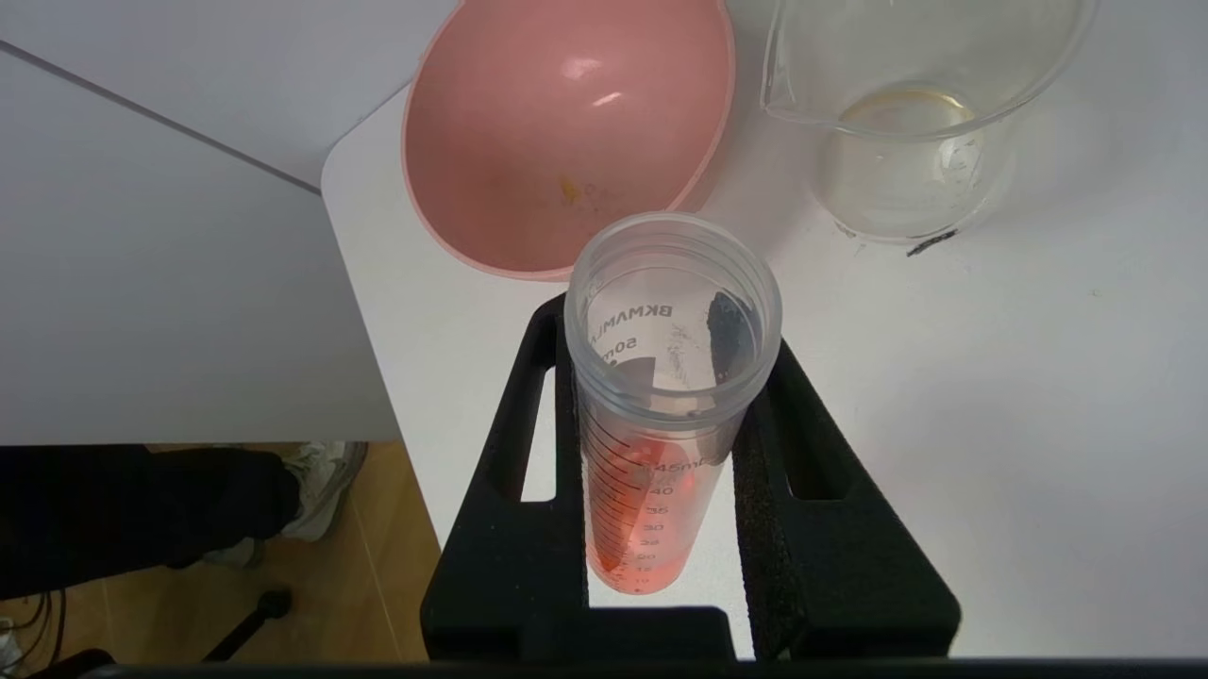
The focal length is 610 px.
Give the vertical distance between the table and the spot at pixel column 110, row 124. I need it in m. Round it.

0.11 m

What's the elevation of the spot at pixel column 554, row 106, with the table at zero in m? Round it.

0.02 m

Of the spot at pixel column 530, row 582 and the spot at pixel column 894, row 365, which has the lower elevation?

the spot at pixel column 894, row 365

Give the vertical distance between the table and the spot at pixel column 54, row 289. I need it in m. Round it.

0.06 m

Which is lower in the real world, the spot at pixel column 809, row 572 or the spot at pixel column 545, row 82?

the spot at pixel column 545, row 82

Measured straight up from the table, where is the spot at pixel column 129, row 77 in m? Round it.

0.11 m

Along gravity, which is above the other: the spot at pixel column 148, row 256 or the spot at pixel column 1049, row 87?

the spot at pixel column 148, row 256

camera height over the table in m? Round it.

0.28 m

